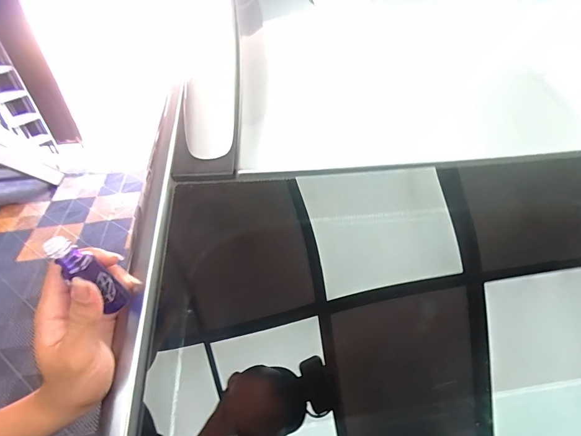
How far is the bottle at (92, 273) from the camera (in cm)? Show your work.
Edge pixels: (50, 238), (121, 309)
Actual size ≈ 8.1 cm
Size in the image = √((121 − 50)² + (309 − 238)²) = 100 px
Focal length ≈ 360 px
Distance from the camera = focal length × actual size ÷ size in the image = 360 × 8.1 ÷ 100 = 29.2 cm
